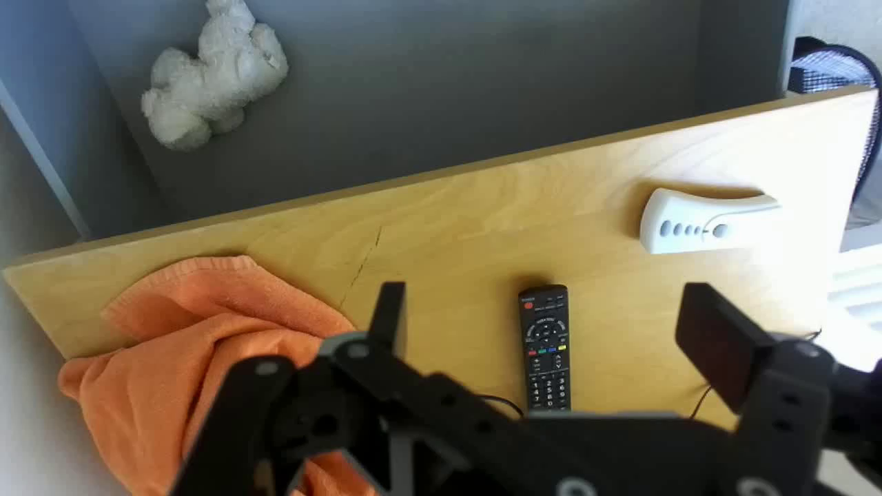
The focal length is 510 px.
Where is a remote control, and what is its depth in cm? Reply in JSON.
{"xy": [543, 302], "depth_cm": 50.0}
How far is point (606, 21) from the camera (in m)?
0.623
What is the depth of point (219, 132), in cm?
62.2
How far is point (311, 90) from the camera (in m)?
0.629
